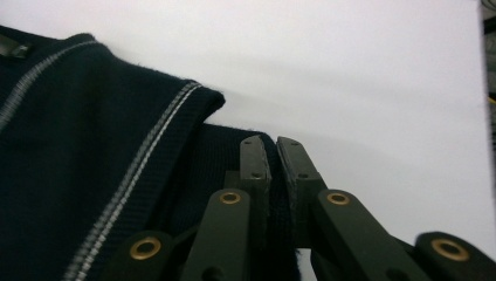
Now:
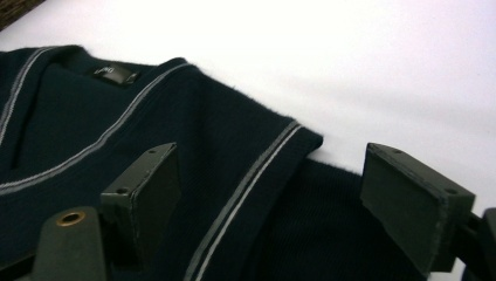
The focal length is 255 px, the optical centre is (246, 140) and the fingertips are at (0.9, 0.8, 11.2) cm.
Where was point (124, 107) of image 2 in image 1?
[10, 88]
